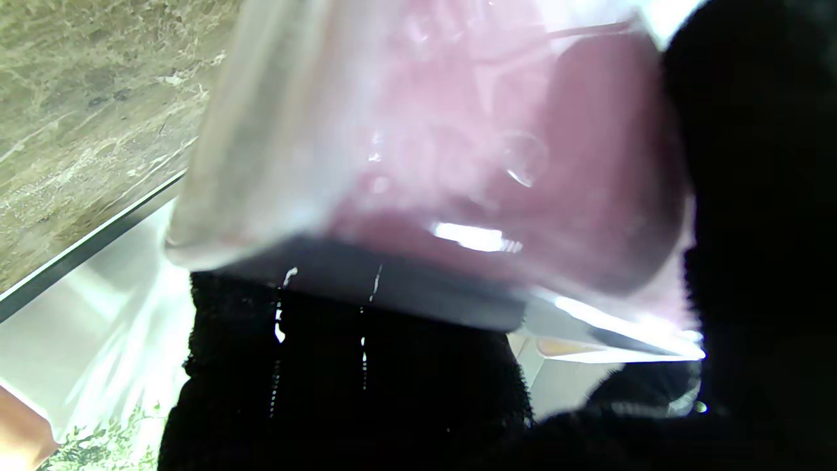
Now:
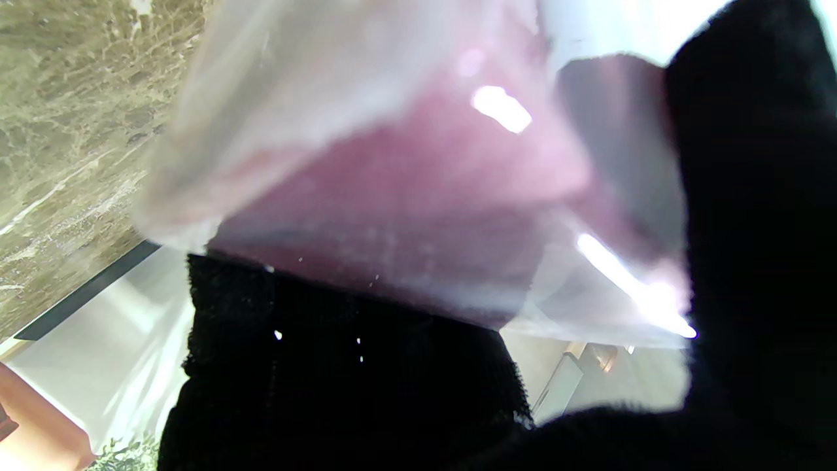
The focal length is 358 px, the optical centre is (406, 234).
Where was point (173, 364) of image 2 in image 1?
[140, 350]
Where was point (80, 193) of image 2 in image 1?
[39, 157]
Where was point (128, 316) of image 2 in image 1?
[91, 302]
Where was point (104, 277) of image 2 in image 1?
[65, 263]
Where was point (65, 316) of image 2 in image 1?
[23, 302]
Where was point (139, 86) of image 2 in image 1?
[99, 45]
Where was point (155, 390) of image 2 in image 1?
[120, 377]
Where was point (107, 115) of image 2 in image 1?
[67, 72]
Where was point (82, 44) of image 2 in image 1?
out of view
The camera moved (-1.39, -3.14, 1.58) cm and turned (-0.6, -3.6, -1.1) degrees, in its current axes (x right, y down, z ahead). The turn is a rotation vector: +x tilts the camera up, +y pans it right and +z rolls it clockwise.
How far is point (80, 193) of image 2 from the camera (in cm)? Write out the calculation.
Same point in image 1: (39, 157)
Lens distortion: small
Corrected for the turn = (39, 157) rotated by (0.6, 3.6, 1.1) degrees = (83, 151)
Parallax in y = 151 − 193 = -42 px
Pixels from centre = 151 − 234 = -83 px
Depth = (focal length × move down − pixels from centre × move ahead) ÷ parallax = (358 × (-3.14) − (-83) × 1.58) ÷ (-42) = (-1124.12 − (-131.14)) ÷ (-42) = -992.98 ÷ (-42) = 23.6 cm
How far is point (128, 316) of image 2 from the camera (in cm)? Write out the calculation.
Same point in image 1: (91, 302)
Lens distortion: small
Corrected for the turn = (91, 302) rotated by (0.6, 3.6, 1.1) degrees = (128, 289)
Parallax in y = 289 − 316 = -27 px
Pixels from centre = 289 − 234 = 55 px
Depth = (focal length × move down − pixels from centre × move ahead) ÷ parallax = (358 × (-3.14) − 55 × 1.58) ÷ (-27) = (-1124.12 − 86.9) ÷ (-27) = -1211.02 ÷ (-27) = 44.9 cm
